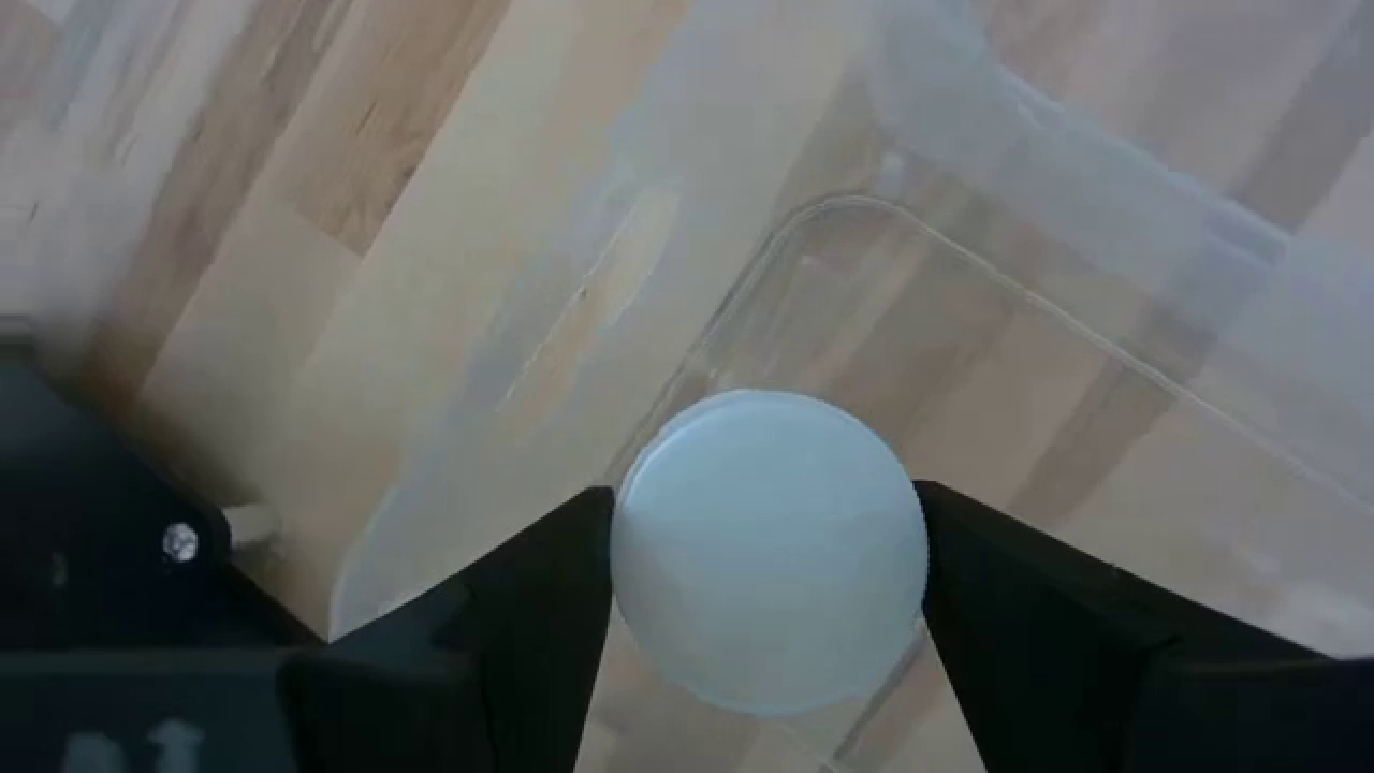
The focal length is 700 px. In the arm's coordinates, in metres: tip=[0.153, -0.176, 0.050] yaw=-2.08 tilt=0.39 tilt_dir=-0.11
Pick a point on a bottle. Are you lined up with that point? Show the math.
Bottle: pixel (771, 546)
Spot straight below the gripper: (757, 515)
Gap right in the picture ≈ 0.002 m
Gap up in the picture ≈ -0.002 m
Picture right, in the arm's axes = (cos(yaw), sin(yaw)) = (cos(-2.08), sin(-2.08)) = (-0.487, -0.873)
Picture up, in the arm's axes = (-sin(yaw), cos(yaw)) = (0.873, -0.487)
Move = gap right × picture right + gap up × picture up = 0.002 × (-0.487, -0.873) + (-0.002) × (0.873, -0.487) = (-0.003, -0.001) m
Target = tip + move = (0.153, -0.176) + (-0.003, -0.001) = (0.150, -0.177) m
Length of the move = √((-0.003)² + (-0.001)²) = 0.003 m
Lined up (within 0.02 m)? 0.003 < 0.02, so yes
